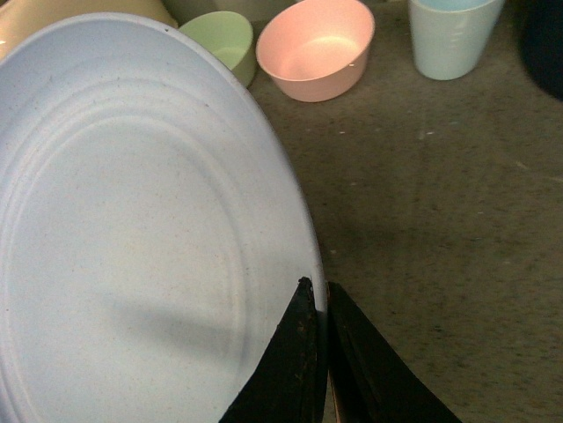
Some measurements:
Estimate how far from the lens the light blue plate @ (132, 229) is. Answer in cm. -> around 13.4 centimetres
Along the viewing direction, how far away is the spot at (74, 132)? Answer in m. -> around 0.154 metres
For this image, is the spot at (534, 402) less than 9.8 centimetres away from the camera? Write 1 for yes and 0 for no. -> 0
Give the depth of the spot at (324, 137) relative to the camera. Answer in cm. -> around 34.5 centimetres
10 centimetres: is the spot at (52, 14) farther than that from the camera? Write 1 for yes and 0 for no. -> 1
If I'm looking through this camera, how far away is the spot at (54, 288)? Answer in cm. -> around 15.6 centimetres
